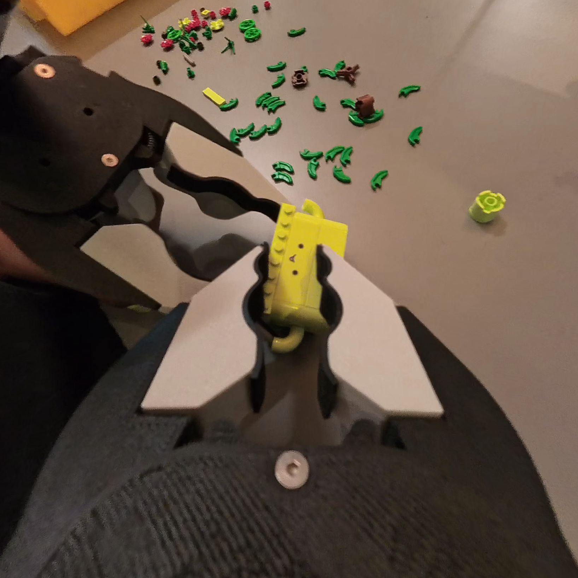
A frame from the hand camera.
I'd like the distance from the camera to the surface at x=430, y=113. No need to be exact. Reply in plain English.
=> Measured from the camera, the surface at x=430, y=113 is 22 cm away.
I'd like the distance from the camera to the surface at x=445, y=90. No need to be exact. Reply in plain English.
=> Measured from the camera, the surface at x=445, y=90 is 23 cm away.
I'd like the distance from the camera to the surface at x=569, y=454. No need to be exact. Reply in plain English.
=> Measured from the camera, the surface at x=569, y=454 is 14 cm away.
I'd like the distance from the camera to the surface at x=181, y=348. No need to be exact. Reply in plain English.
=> Measured from the camera, the surface at x=181, y=348 is 8 cm away.
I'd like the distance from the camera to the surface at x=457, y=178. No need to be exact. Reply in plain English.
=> Measured from the camera, the surface at x=457, y=178 is 20 cm away.
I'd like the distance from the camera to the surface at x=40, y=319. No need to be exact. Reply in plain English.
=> Measured from the camera, the surface at x=40, y=319 is 17 cm away.
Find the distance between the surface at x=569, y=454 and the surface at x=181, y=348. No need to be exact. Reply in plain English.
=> The actual distance between the surface at x=569, y=454 and the surface at x=181, y=348 is close to 18 cm.
